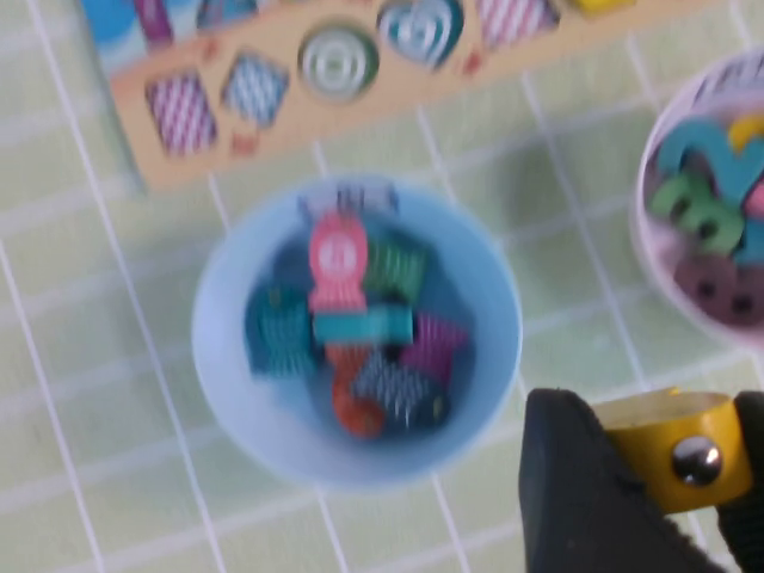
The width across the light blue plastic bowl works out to 0.118 meters.
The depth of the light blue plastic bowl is 0.279 meters.
